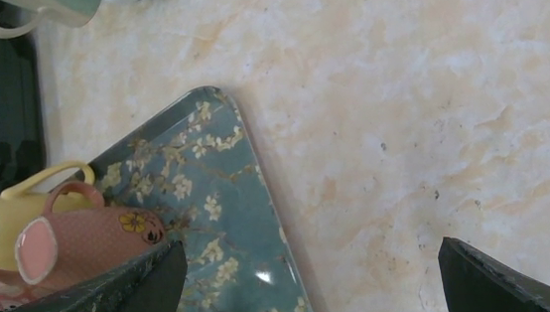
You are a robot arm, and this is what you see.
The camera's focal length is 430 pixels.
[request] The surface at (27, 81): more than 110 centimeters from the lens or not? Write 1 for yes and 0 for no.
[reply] 0
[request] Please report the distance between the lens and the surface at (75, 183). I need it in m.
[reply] Looks like 0.44 meters.
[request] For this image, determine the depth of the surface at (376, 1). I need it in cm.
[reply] I'd say 36 centimeters.
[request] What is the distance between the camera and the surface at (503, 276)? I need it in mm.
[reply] It's about 97 millimeters away.
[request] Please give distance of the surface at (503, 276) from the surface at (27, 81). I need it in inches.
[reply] About 24 inches apart.
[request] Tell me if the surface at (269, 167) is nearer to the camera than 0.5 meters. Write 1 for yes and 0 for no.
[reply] 1
